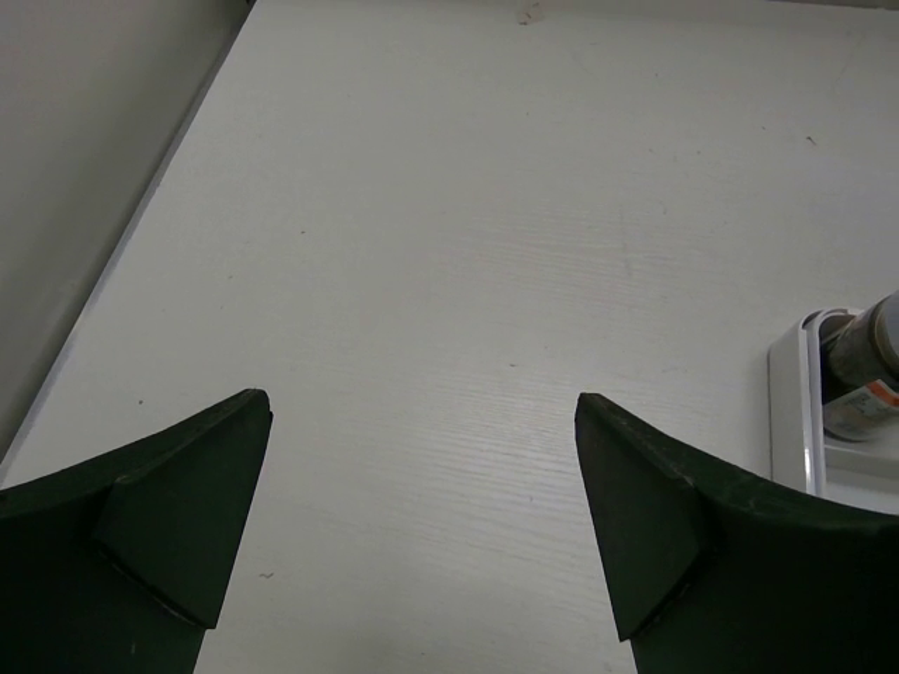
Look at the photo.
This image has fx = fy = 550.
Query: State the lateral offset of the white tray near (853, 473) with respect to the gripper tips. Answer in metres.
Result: In the left-right direction, the white tray near (853, 473) is displaced from the claw by 0.244 m right.
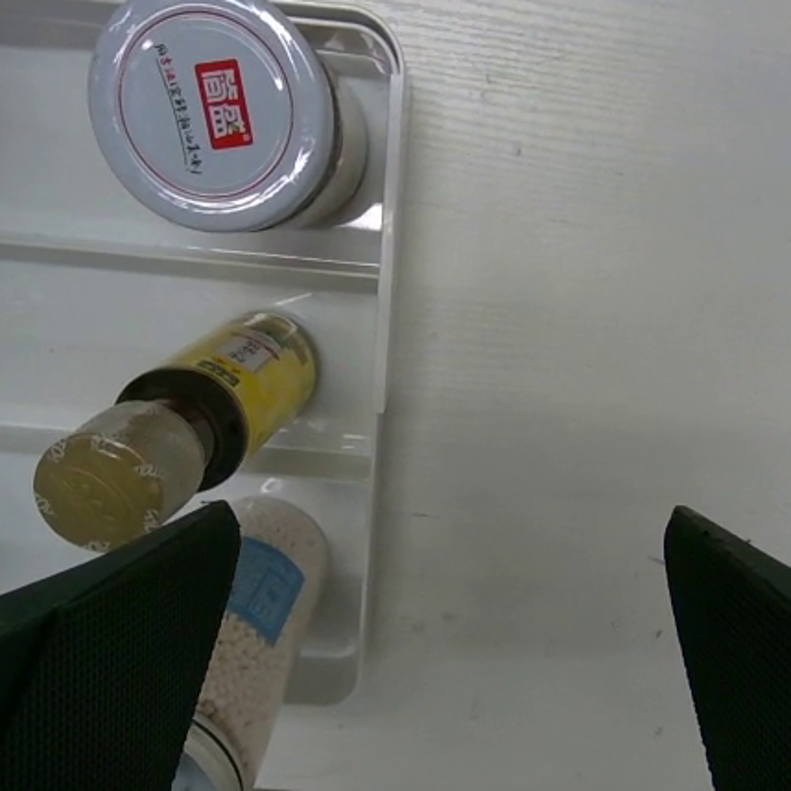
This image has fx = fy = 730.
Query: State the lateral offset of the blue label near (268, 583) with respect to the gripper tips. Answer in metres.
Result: In the left-right direction, the blue label near (268, 583) is displaced from the claw by 0.069 m left.
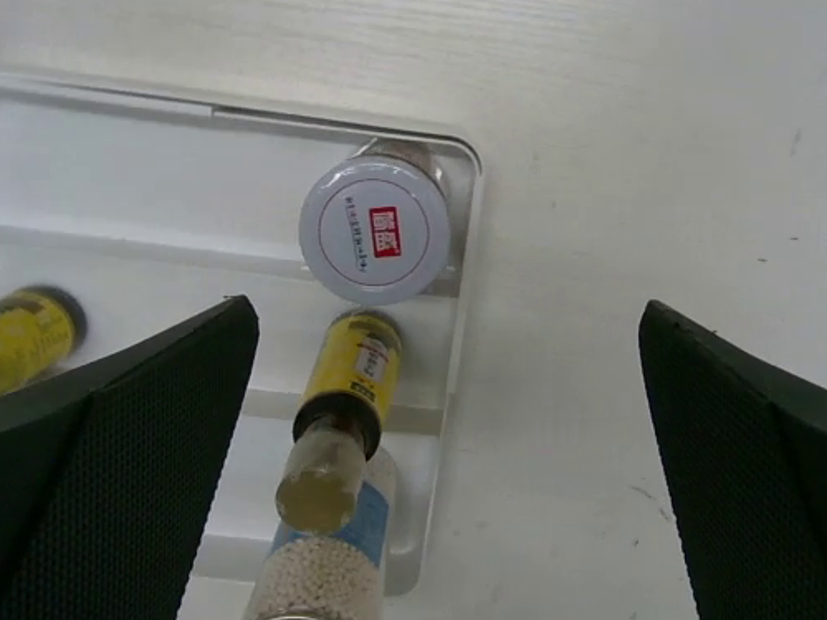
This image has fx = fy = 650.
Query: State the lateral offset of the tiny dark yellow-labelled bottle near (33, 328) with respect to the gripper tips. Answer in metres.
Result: In the left-right direction, the tiny dark yellow-labelled bottle near (33, 328) is displaced from the claw by 0.217 m left.
